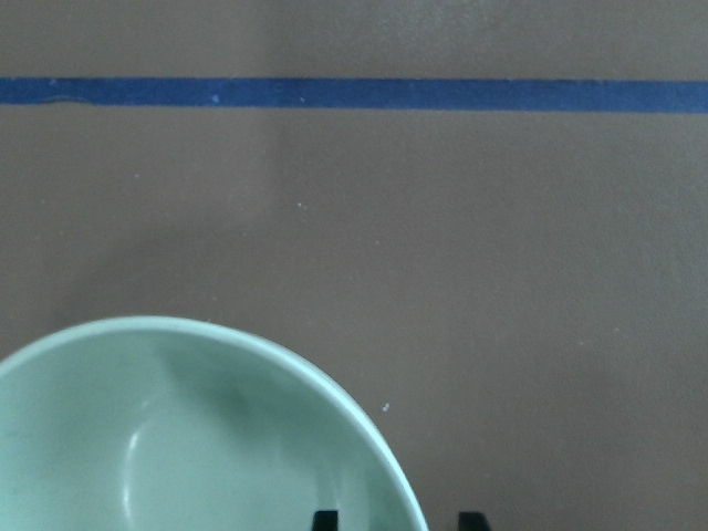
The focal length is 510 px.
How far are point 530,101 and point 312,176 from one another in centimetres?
7.4

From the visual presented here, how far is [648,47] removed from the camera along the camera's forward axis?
159 mm

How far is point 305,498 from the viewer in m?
0.169

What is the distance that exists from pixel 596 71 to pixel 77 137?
0.176 metres

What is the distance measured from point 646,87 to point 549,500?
0.441 feet

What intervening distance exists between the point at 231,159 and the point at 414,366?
9.3 cm

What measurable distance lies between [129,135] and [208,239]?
0.151ft

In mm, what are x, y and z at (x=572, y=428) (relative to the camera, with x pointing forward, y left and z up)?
(163, -69, -53)

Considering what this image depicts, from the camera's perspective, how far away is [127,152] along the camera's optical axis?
17.8 centimetres

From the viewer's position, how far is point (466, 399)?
0.167m

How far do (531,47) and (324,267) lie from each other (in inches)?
3.82

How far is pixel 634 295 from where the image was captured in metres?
0.161

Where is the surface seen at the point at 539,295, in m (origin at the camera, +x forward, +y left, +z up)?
(0.164, -0.059, -0.010)

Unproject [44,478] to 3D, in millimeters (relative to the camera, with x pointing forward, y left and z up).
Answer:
(162, 99, -68)

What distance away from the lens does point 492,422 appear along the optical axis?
16.6 centimetres

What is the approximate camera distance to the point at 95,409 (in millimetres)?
166

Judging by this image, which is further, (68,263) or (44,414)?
(68,263)

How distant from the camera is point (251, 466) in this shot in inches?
6.70

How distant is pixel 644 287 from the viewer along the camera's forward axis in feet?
0.527

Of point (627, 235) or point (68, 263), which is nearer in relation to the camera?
point (627, 235)
